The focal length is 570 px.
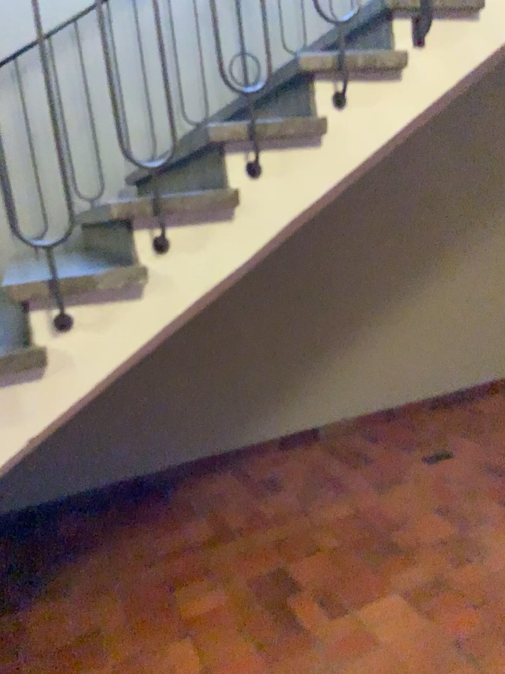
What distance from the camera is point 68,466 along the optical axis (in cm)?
328

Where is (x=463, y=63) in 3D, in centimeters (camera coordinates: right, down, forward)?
(67, -84, 178)

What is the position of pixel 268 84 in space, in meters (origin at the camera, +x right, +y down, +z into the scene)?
(0.05, -0.76, 1.75)

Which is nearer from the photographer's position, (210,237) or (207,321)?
(210,237)

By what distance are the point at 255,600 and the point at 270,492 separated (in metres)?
0.91

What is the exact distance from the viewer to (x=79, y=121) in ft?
9.77

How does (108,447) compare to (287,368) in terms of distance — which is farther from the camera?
(287,368)

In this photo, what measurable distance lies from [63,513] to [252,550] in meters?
1.19

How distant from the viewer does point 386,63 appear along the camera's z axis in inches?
68.7

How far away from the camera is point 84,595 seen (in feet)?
8.22

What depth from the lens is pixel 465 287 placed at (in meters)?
4.13

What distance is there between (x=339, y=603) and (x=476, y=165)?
3.09 metres

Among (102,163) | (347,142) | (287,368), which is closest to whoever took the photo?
(347,142)

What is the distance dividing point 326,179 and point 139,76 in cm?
185

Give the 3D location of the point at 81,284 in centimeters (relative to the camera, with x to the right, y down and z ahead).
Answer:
(-46, -12, 152)

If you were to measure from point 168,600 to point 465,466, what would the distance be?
1824 mm

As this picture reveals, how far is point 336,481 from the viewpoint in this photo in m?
3.26

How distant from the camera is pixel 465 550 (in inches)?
99.1

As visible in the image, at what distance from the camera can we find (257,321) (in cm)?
358

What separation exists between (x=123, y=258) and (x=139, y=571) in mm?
1451

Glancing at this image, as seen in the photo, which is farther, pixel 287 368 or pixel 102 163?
pixel 287 368

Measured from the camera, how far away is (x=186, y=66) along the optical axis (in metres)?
3.10

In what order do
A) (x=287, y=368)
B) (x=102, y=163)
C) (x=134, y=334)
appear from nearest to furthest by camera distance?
(x=134, y=334)
(x=102, y=163)
(x=287, y=368)
